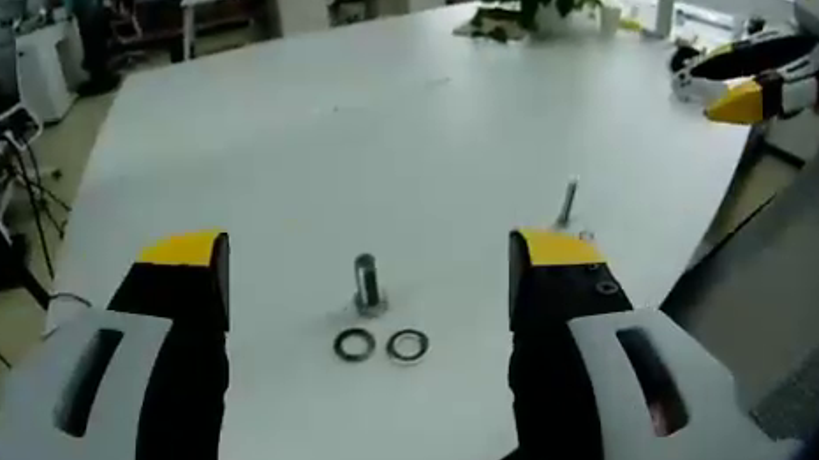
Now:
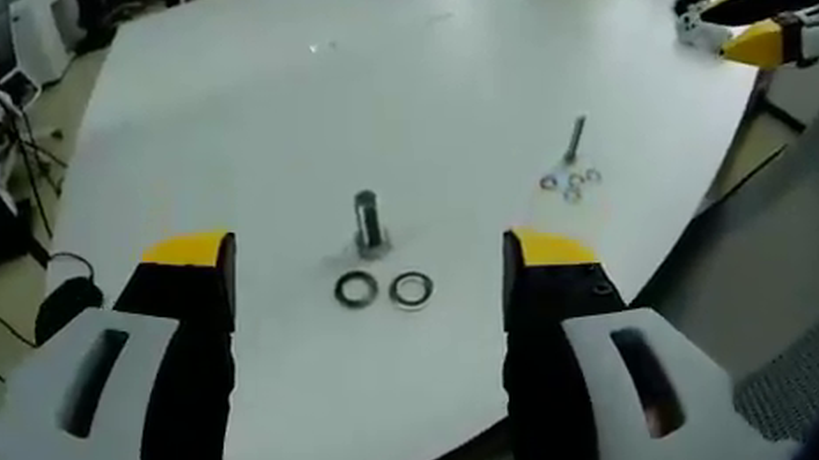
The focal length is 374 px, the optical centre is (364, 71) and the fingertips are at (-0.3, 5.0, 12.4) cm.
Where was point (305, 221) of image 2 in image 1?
[306, 280]
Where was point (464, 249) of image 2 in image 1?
[459, 304]
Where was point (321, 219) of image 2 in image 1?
[322, 278]
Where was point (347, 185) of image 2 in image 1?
[347, 249]
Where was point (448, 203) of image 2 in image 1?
[444, 265]
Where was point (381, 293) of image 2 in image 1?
[378, 349]
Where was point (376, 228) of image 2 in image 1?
[374, 289]
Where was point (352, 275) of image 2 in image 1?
[351, 332]
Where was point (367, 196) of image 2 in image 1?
[366, 260]
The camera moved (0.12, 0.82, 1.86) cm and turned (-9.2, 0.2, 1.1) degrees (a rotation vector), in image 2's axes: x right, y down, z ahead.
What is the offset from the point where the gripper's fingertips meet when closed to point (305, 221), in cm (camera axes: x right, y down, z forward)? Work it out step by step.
Match in image 1: (306, 280)
Lens distortion: too large to triangulate
Depth ≈ 33.6 cm
Right of the camera ≈ -5.7 cm
Down from the camera ≈ 14.4 cm
From the fingertips = (right, down, depth) - fingertips = (-5.7, 14.4, 33.6) - (-0.3, 5.0, 12.4) = (-5.4, 9.4, 21.2) cm
Between the fingers? no
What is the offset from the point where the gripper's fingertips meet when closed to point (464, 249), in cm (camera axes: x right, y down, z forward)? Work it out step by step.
Match in image 1: (459, 304)
Lens distortion: too large to triangulate
Depth ≈ 28.8 cm
Right of the camera ≈ 8.6 cm
Down from the camera ≈ 15.3 cm
From the fingertips = (right, down, depth) - fingertips = (8.6, 15.3, 28.8) - (-0.3, 5.0, 12.4) = (8.9, 10.3, 16.4) cm
Between the fingers? no
